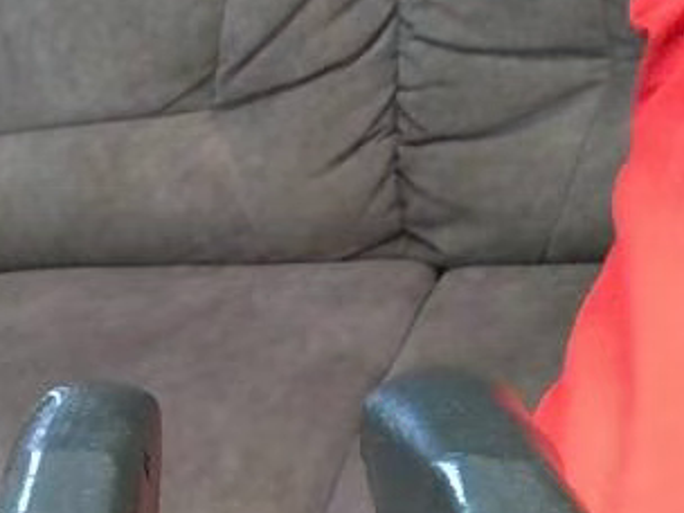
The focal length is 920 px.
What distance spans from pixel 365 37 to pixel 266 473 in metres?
0.332

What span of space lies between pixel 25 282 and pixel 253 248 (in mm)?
212

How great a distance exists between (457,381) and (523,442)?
0.015m

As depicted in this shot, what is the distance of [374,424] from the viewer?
9.5cm

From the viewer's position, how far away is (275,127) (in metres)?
0.705

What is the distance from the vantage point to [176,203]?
0.731 m

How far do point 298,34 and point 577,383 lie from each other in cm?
39.5

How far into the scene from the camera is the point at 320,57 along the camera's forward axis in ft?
2.258

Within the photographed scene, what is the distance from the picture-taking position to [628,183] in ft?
1.608

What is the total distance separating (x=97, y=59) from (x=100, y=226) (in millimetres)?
134

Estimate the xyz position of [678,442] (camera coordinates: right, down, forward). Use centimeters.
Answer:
(11.2, 6.3, 32.2)

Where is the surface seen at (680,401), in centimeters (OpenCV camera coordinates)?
(11.8, 5.2, 33.7)

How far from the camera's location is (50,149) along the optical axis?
760mm

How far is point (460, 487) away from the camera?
71 millimetres

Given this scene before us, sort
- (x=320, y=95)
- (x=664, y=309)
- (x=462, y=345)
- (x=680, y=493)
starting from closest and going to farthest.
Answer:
(x=680, y=493), (x=664, y=309), (x=462, y=345), (x=320, y=95)

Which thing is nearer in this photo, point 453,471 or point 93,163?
point 453,471

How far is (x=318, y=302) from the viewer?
660mm

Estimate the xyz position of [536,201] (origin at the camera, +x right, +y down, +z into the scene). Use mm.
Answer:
(128, -35, 647)

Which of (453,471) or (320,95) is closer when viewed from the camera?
(453,471)

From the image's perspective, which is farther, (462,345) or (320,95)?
(320,95)

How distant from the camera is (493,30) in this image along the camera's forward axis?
0.638 metres

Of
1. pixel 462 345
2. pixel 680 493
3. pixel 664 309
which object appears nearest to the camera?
pixel 680 493
